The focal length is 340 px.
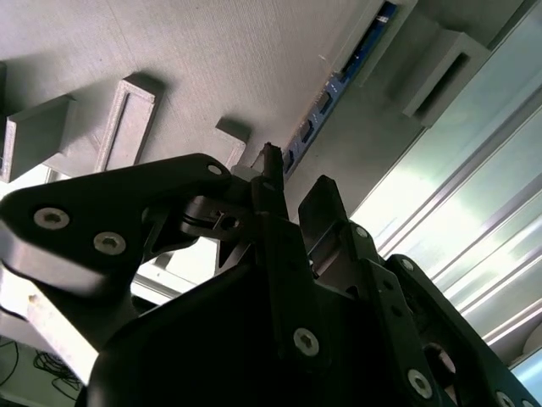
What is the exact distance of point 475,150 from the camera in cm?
17.6

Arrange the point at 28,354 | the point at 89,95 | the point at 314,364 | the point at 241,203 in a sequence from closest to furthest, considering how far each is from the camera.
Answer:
the point at 314,364, the point at 241,203, the point at 89,95, the point at 28,354

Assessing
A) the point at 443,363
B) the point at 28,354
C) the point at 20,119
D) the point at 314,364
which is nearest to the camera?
the point at 314,364

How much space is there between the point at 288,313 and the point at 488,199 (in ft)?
0.57

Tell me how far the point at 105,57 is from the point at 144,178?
0.321 feet

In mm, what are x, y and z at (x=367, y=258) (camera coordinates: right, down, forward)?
(31, 18, 107)

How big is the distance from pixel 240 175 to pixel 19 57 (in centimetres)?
12.7

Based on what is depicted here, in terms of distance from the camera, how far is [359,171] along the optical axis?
0.18 metres

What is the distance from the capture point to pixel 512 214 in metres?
0.19

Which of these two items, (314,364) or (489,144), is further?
(489,144)

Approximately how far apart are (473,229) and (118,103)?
0.21m

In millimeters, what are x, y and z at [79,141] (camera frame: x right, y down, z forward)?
(-102, -32, 179)

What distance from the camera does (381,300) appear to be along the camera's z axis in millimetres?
84

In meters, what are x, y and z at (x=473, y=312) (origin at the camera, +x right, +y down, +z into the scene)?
(0.145, 0.079, 0.236)

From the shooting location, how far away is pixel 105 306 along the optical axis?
0.07 meters

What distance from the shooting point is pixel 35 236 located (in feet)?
0.20

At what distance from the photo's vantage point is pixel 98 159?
0.557ft

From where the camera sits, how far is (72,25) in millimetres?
149

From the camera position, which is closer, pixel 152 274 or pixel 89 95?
pixel 89 95

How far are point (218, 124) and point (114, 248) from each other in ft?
0.35

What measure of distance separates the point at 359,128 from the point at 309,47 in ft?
0.15

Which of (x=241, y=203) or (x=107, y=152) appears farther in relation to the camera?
(x=107, y=152)

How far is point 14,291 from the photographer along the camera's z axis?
2.53 inches
